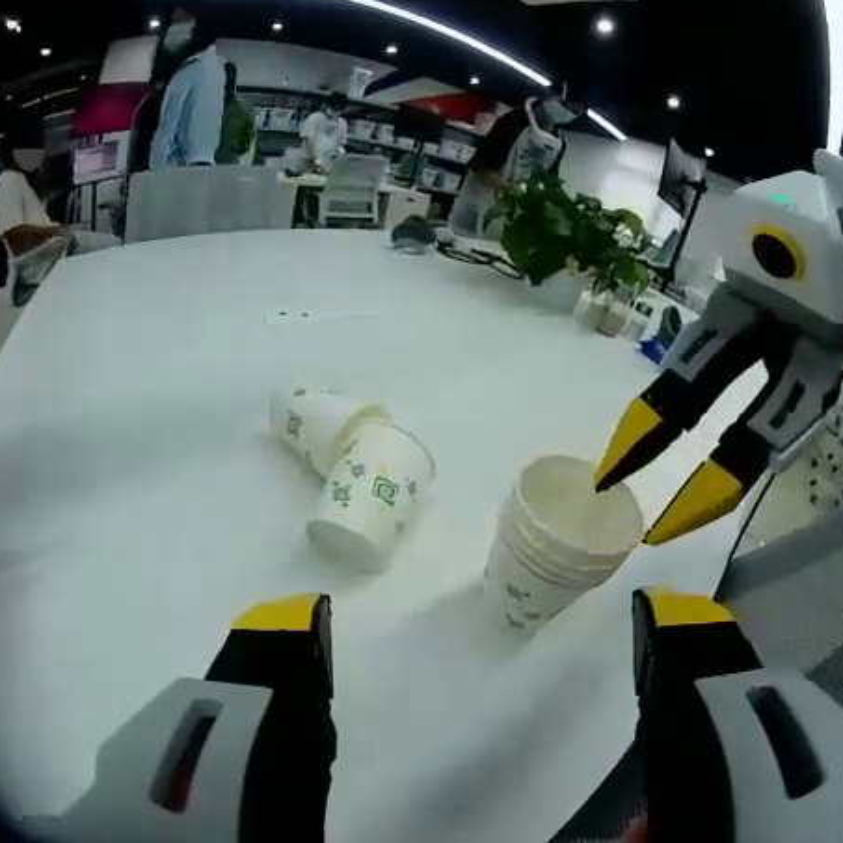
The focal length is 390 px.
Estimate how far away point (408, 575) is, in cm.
25.3
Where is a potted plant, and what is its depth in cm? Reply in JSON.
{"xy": [557, 231], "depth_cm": 71.7}
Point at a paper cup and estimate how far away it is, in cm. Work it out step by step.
Location: (376, 488)
Endpoints: (329, 473), (411, 518)
Span in pixels = √((411 − 329)² + (518 − 473)²) = 94 px
True span ≈ 6.1 cm
Depth = focal length × true span / span in pixels = 390 × 6.1 / 94 = 25.3 cm
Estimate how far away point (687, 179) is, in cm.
176.8
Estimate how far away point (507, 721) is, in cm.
18.2
